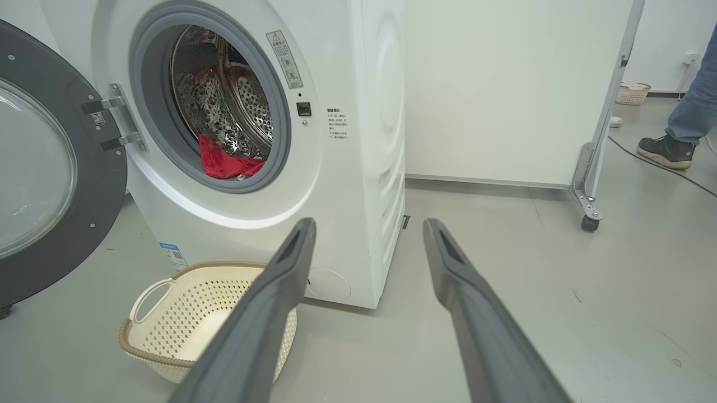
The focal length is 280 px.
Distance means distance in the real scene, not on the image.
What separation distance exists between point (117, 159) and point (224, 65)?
321mm

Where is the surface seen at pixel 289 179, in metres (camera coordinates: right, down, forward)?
(-0.125, -0.076, 0.509)

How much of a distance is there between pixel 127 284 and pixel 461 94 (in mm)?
1165

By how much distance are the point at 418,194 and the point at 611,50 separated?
695 millimetres

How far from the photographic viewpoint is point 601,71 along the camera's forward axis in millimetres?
738

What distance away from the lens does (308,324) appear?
64.0 cm

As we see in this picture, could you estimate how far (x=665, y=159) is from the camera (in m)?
1.180

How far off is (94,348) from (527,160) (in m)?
1.320

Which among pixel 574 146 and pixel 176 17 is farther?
pixel 574 146

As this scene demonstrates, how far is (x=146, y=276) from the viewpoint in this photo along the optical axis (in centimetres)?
83.4

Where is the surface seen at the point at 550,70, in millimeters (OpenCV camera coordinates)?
(544, -426, 770)

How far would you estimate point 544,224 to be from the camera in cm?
89.7

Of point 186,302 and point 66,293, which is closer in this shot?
point 186,302

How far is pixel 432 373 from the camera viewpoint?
1.727ft

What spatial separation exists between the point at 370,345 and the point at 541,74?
0.870 meters

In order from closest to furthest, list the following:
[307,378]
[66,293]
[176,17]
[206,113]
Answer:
[176,17], [307,378], [206,113], [66,293]

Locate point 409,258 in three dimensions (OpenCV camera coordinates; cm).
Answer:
(15.0, 11.0, 81.2)

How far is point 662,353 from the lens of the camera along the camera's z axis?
1.671 feet

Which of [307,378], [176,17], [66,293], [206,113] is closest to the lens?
[176,17]

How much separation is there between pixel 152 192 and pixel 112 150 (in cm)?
12.2

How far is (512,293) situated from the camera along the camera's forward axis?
2.212ft

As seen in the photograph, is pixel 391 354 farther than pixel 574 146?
No

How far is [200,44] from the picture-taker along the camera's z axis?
594mm
